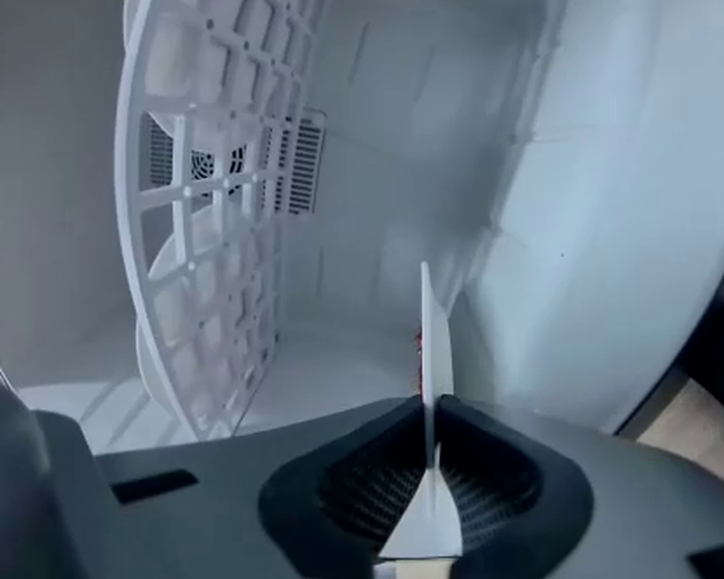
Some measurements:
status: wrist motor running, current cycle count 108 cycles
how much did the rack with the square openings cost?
can't tell from the photo
Please tell me the depth of the spot at pixel (461, 128) as seen from the camera.
about 185 millimeters
Checking: how far is the spot at pixel (311, 177) from my camera right now?
about 234 millimeters
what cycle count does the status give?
the status gives a count of 108 cycles.
Given 200 millimeters, is the white grid shelf at (220, 168) nearer the camera than that? Return a boolean.
true
Determine whether the point at (648, 133) is positioned at a distance of less than 20 millimeters from the camera. Return a boolean.
false
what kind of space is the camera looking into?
a pale, smooth-walled enclosed compartment
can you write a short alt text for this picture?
a dark gripper holds a thin white piece seen edge-on inside a pale compartment with a grid rack.
